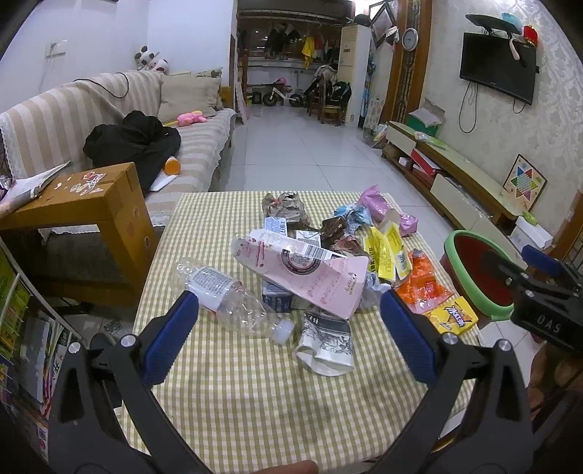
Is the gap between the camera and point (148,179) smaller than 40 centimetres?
No
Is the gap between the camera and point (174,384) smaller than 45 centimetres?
Yes
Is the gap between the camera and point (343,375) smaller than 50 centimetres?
Yes
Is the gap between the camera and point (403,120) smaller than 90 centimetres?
No
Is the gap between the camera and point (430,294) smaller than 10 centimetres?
No
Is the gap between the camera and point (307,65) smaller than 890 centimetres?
Yes
